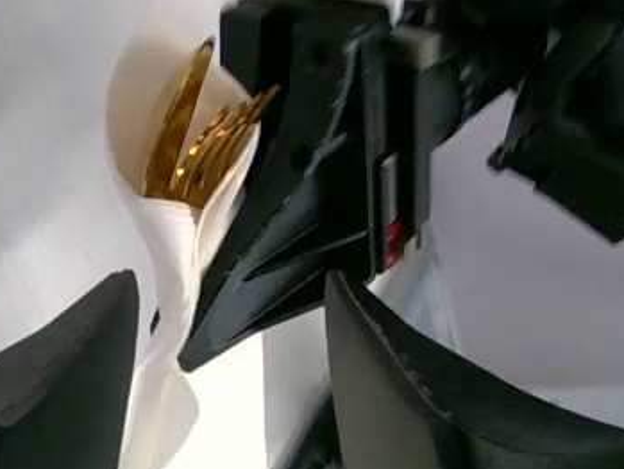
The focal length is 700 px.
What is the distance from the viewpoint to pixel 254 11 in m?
0.253

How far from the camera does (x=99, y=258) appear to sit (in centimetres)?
39.6

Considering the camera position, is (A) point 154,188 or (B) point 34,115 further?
(B) point 34,115

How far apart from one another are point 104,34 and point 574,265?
0.614 meters

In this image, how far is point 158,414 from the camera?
0.785 feet

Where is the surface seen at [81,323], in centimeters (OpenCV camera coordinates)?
(-3.7, 1.4, 10.9)

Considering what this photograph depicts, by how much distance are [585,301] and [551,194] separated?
572mm

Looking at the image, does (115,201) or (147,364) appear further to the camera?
(115,201)

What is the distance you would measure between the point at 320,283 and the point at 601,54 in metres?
0.145

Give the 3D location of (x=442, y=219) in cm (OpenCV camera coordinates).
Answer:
(15.3, -1.9, 85.6)

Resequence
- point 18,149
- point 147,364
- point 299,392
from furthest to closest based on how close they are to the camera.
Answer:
point 299,392 > point 18,149 > point 147,364

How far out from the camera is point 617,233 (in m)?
0.326

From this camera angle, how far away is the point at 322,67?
0.233 m

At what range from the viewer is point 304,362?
1.972 ft

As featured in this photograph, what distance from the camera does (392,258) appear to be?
280mm

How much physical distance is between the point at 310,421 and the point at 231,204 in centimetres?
41.1

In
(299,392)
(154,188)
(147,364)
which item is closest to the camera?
(154,188)

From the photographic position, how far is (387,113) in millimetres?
251

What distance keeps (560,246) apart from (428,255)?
0.474ft

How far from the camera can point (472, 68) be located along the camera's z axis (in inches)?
11.28

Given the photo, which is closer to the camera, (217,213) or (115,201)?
(217,213)

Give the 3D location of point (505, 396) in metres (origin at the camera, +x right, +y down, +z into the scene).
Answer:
(0.023, 0.019, 0.087)

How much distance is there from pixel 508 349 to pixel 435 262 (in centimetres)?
16.2
